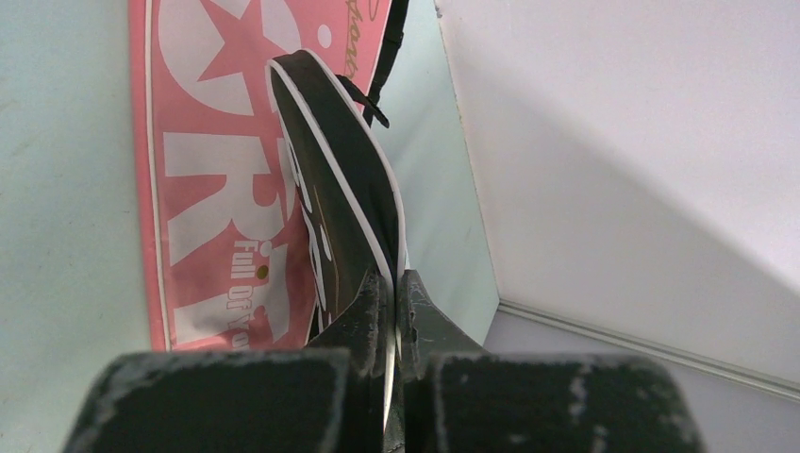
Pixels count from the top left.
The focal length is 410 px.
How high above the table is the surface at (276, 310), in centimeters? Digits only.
2.6
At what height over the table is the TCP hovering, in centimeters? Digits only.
19.9
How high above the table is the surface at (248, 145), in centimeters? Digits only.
2.6
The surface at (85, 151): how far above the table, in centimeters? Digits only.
0.0
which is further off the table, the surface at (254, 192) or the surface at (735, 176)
surface at (735, 176)
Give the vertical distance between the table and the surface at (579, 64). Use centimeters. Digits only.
17.1
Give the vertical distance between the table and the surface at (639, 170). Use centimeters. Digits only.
26.1
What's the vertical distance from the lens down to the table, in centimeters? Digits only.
27.0
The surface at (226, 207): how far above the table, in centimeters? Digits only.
2.2
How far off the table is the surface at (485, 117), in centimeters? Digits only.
3.4
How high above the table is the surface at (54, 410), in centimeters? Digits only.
0.0
